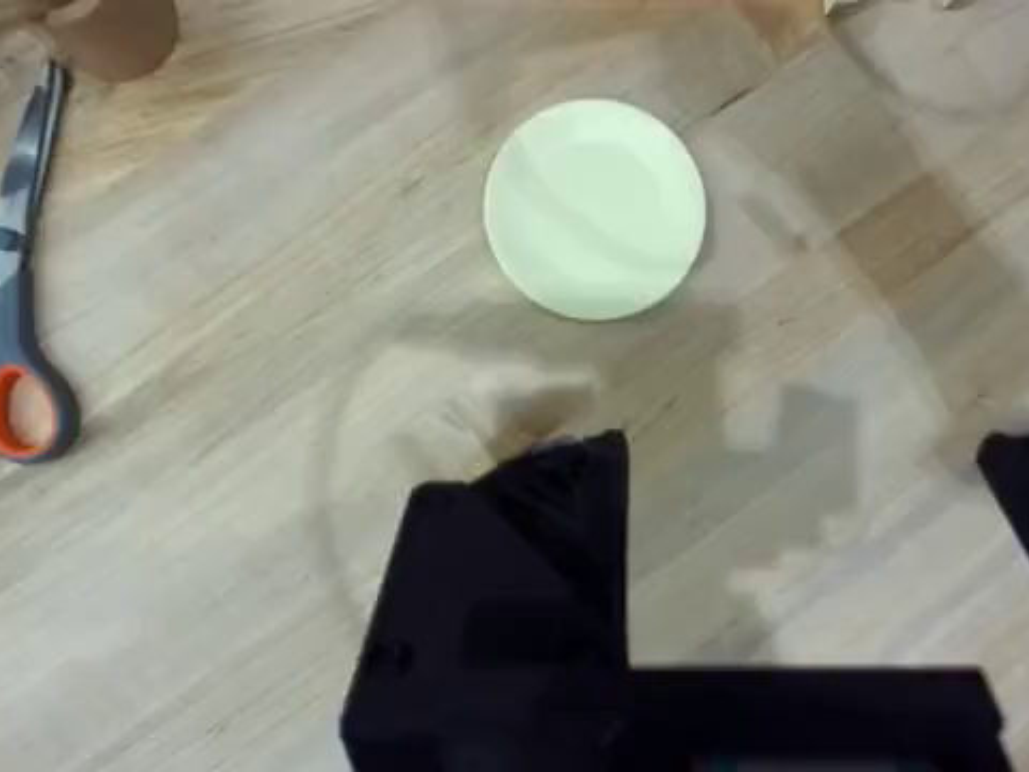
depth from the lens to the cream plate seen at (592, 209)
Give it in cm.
~40.9 cm
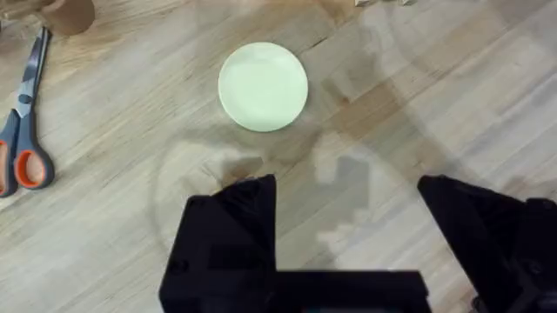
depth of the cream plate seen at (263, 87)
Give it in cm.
~41.0 cm
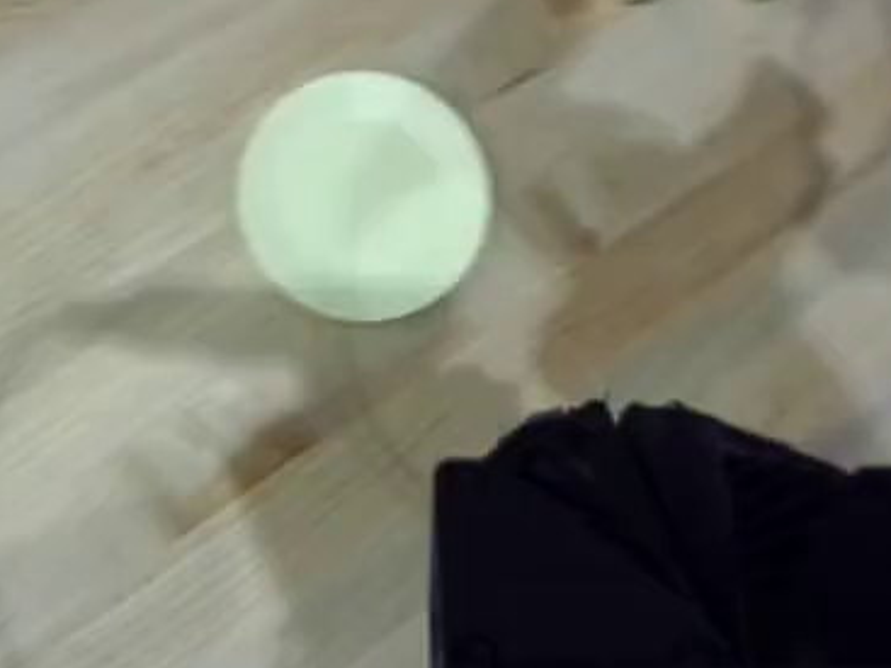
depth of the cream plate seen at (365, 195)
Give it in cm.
~40.8 cm
